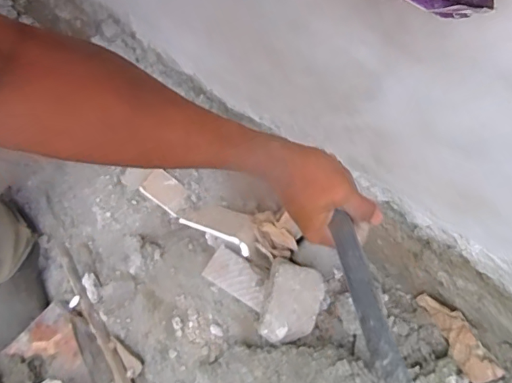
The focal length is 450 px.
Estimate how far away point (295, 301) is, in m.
0.663
